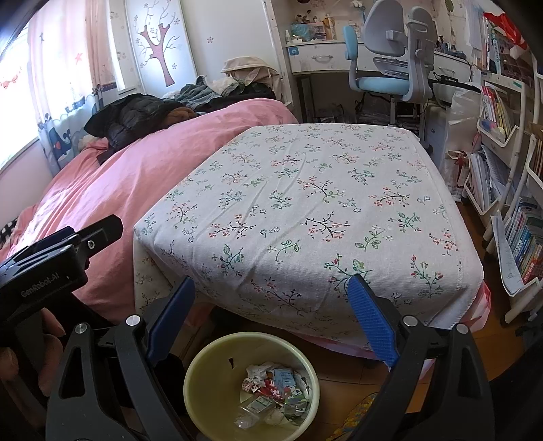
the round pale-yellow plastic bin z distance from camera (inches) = 11.3
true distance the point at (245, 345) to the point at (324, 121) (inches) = 58.4
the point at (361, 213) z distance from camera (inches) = 9.2
